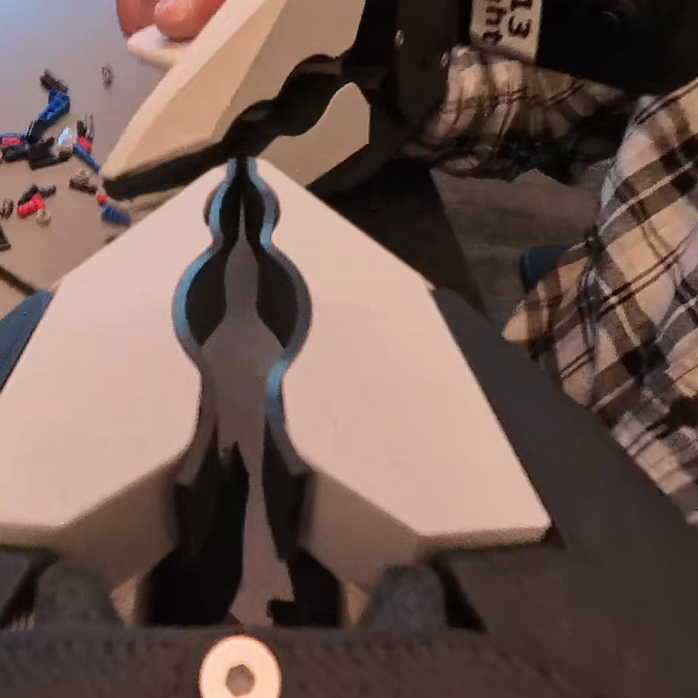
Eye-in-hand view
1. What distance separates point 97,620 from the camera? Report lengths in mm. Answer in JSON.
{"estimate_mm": 58}
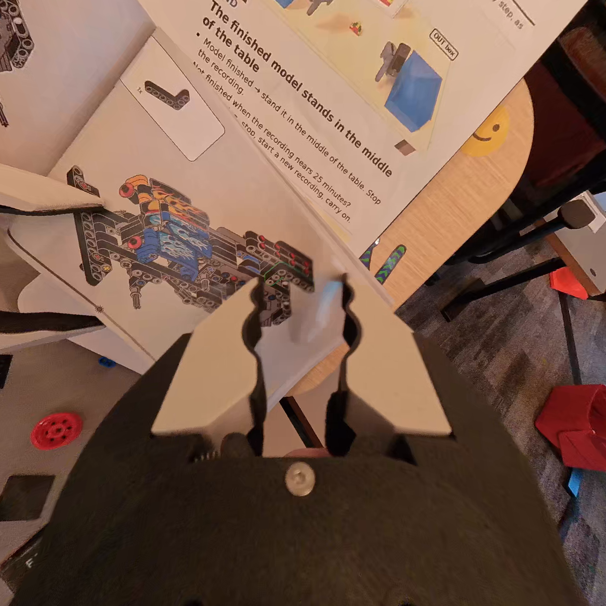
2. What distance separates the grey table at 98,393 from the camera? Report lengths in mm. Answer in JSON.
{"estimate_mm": 271}
